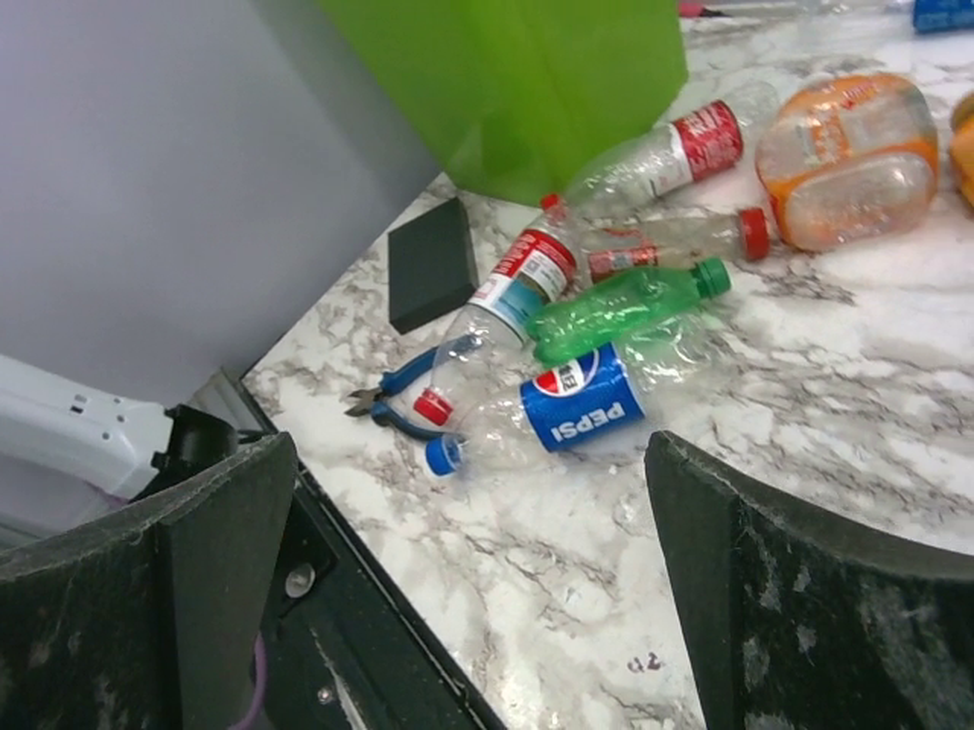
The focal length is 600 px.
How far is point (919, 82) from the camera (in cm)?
51.0
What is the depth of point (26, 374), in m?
0.410
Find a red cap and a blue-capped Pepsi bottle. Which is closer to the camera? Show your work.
Red cap: at (752, 216), depth ≈ 46.3 cm
Blue-capped Pepsi bottle: at (606, 388), depth ≈ 41.9 cm
Compare the depths: 41.9 < 46.3
Closer: blue-capped Pepsi bottle
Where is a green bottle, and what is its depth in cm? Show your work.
Pixel: (644, 295)
Edge pixels: (536, 342), (722, 262)
Size in pixels = √((722 - 536)² + (342 - 262)²) = 202 px
Physical size ≈ 15.4 cm
Depth = focal length × physical size / size in pixels = 600 × 15.4 / 202 = 45.7 cm
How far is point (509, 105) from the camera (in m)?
0.523
